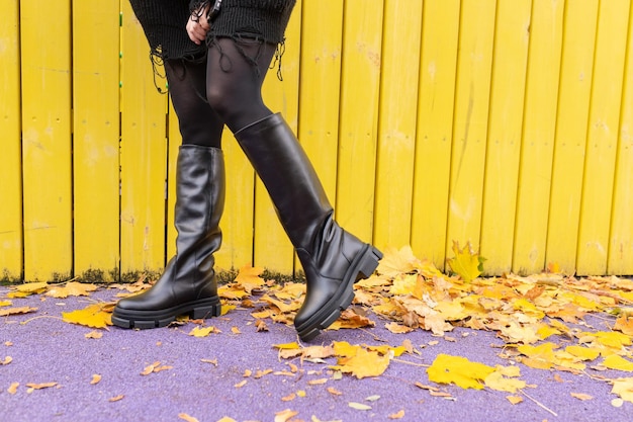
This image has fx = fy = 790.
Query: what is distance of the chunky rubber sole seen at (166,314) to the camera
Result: 167 cm.
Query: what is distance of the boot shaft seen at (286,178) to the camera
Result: 157 cm.
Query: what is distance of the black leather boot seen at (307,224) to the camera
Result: 158 cm.
